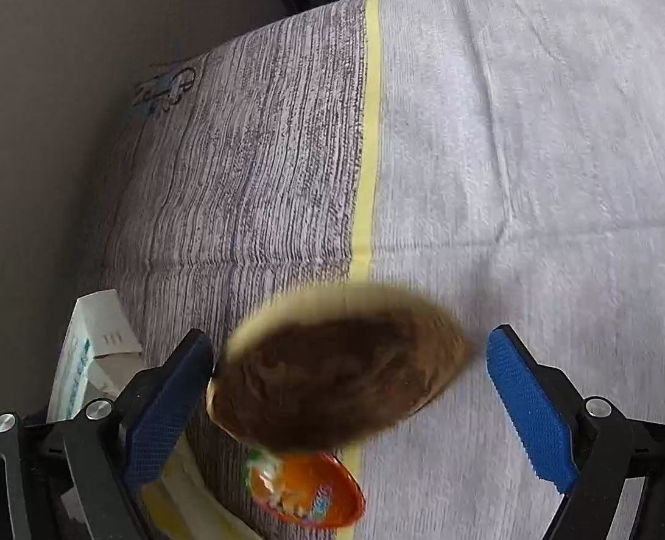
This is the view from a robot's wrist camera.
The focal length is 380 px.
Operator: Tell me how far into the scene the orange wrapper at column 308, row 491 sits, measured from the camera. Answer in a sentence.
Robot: The orange wrapper at column 308, row 491 sits 16.2 centimetres from the camera.
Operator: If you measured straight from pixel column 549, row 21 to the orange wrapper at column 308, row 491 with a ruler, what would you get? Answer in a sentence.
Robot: The distance of pixel column 549, row 21 from the orange wrapper at column 308, row 491 is about 31.9 centimetres.
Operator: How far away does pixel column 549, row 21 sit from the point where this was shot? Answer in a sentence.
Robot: In camera coordinates, pixel column 549, row 21 has a depth of 18.1 centimetres.
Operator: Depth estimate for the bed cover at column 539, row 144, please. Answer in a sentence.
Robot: The depth of the bed cover at column 539, row 144 is 17.1 centimetres.
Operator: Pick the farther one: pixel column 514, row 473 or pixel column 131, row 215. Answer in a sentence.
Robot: Of the pair pixel column 514, row 473 and pixel column 131, row 215, the one farther out is pixel column 131, row 215.
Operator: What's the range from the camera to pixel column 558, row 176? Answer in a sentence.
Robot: Measured from the camera, pixel column 558, row 176 is 16.4 centimetres away.
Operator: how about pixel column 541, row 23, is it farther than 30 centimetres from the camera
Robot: no
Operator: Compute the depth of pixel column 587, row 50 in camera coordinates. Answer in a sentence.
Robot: In this image, the depth of pixel column 587, row 50 is roughly 16.7 centimetres.
